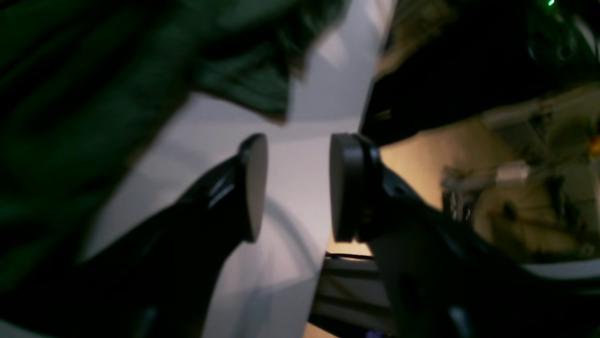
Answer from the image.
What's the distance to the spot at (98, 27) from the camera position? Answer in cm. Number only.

13.7

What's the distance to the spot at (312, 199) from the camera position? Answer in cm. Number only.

20.5

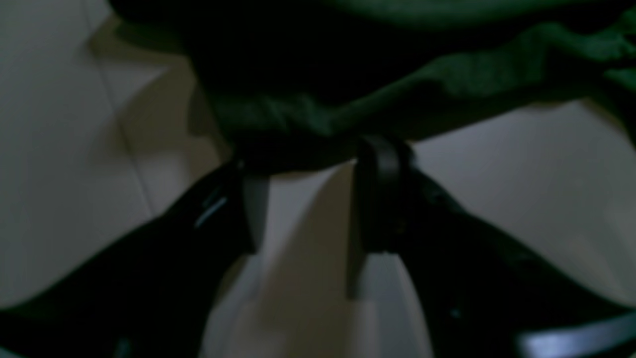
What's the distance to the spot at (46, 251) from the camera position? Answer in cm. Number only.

11.1

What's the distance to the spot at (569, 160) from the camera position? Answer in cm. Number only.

11.7

